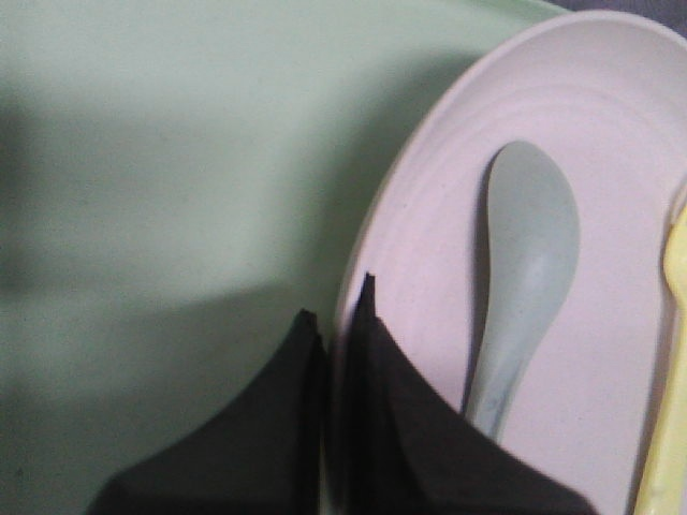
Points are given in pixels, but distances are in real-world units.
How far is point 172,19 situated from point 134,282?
0.244 ft

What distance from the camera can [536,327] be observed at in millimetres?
182

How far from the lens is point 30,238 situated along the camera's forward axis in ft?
0.388

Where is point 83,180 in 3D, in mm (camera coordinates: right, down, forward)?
(-63, -13, 127)

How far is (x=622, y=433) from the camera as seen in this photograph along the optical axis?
0.690 feet

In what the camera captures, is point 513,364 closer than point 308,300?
No

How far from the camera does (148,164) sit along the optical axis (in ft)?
0.449

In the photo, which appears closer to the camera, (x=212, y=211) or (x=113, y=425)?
(x=113, y=425)

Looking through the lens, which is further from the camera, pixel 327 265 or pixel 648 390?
pixel 648 390

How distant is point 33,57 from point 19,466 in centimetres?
9.2

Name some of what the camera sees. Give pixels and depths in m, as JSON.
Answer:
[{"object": "grey-green spoon", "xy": [526, 259], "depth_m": 0.179}]

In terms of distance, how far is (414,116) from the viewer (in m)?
0.196

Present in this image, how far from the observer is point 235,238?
0.479 ft

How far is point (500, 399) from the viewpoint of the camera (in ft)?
0.583

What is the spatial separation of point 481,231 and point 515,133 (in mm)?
36

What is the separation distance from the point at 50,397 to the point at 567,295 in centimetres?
16.1

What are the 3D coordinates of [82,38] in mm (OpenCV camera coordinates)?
(-66, -49, 134)

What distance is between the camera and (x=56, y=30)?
13.0cm
